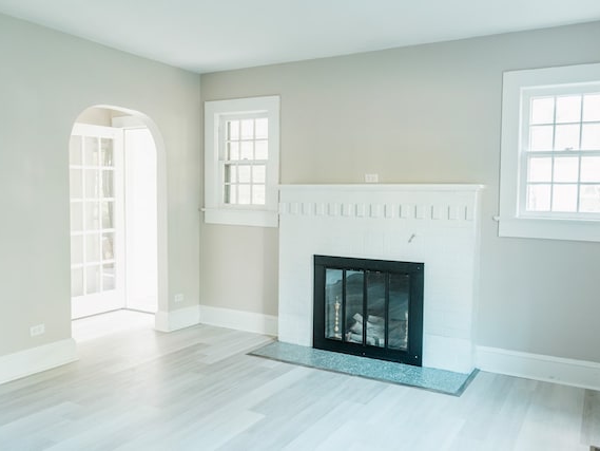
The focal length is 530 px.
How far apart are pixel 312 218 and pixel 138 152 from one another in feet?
8.91

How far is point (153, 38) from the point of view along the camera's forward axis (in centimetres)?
456

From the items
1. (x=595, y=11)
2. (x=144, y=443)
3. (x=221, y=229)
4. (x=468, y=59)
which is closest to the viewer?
(x=144, y=443)

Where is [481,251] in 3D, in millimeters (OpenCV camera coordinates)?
(1528, 222, 4462)

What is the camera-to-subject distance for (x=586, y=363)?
13.5 feet

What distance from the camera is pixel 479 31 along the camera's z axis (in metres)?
4.24

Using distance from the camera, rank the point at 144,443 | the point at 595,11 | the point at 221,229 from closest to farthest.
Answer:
the point at 144,443
the point at 595,11
the point at 221,229

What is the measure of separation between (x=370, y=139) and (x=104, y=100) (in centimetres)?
246

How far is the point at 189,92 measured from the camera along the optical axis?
5.77 m

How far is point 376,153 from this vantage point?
4897 millimetres

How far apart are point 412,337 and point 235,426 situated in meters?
1.84

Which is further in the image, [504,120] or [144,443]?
[504,120]

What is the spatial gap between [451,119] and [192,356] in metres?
3.08

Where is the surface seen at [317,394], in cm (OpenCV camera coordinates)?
(13, 124, 389)

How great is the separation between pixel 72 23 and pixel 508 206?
3805 millimetres

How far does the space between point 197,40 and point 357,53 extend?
1.47 m

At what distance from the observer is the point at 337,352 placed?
4.89 metres

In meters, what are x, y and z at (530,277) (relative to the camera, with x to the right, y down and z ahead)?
(1.87, 0.42, 4.28)

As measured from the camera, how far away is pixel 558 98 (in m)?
4.19

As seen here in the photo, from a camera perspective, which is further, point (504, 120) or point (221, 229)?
point (221, 229)

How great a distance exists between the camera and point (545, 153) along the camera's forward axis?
13.8 feet

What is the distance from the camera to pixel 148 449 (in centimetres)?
302

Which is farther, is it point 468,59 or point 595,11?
point 468,59
